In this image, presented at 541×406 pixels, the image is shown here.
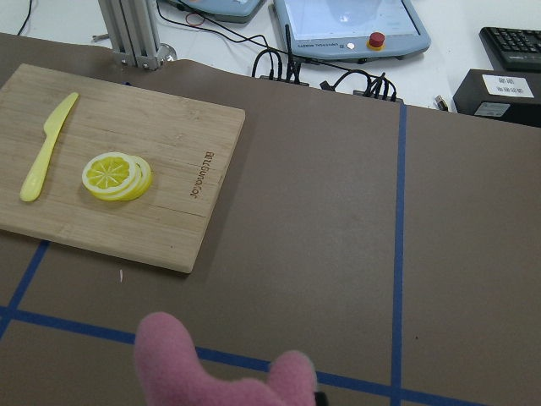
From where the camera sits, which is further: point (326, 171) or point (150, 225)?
point (326, 171)

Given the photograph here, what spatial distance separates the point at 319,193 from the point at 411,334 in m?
0.190

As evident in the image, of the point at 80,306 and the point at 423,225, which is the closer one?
the point at 80,306

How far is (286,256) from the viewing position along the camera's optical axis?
0.443 m

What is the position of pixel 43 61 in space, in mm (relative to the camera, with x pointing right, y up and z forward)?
(-340, 209, 581)

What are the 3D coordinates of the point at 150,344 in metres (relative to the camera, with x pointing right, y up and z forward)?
(-0.043, -0.050, 0.138)

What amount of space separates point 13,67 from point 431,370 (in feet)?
2.221

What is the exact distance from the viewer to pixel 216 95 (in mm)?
565

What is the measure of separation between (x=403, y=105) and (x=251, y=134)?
9.24 inches

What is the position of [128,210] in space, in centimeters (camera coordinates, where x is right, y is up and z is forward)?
(-16.3, -1.0, 44.3)

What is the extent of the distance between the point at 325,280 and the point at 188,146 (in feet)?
0.778

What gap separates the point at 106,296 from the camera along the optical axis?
1.334 ft

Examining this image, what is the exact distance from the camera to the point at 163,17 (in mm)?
822

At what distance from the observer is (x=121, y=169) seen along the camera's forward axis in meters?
0.450

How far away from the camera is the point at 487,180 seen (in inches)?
20.38

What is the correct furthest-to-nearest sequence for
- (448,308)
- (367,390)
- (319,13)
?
1. (319,13)
2. (448,308)
3. (367,390)

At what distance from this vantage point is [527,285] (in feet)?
1.454

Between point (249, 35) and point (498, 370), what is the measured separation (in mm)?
713

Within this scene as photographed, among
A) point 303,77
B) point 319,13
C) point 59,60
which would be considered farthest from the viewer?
point 319,13

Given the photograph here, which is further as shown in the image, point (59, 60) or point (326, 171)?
point (59, 60)

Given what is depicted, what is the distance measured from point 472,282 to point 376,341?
0.135 meters

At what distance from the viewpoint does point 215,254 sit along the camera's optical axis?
0.439 m

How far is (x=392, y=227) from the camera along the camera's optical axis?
0.471m
